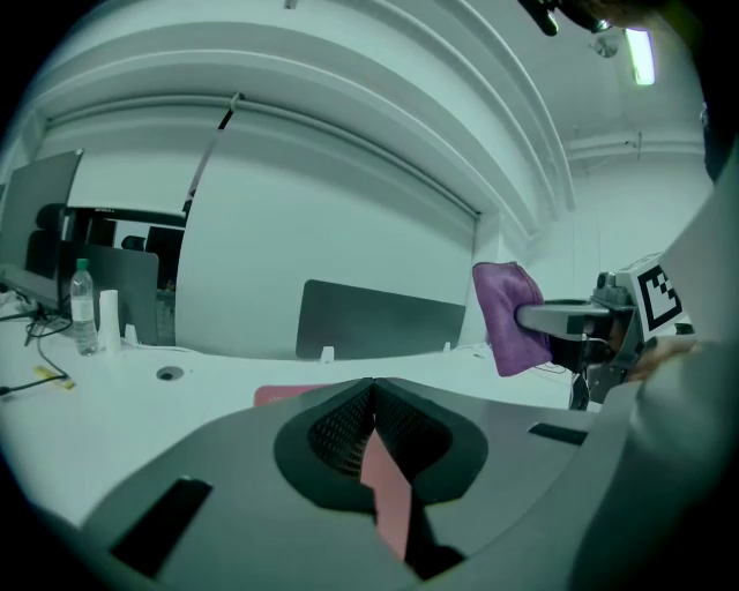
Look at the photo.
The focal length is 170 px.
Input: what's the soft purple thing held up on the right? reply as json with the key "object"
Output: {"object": "cloth"}
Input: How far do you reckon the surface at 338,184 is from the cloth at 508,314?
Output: Approx. 83.0 centimeters
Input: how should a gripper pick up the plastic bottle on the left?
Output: grip it gently around the middle and keep it upright so it doesn't get crushed or tip over.
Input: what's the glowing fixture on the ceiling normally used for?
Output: lighting up the room
